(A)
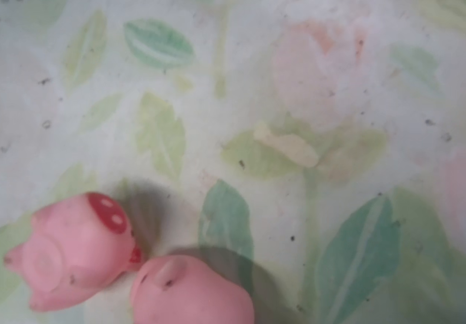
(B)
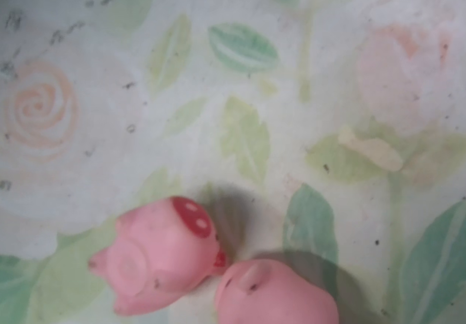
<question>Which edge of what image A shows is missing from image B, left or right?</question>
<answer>right</answer>
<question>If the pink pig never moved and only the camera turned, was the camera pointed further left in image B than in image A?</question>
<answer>yes</answer>
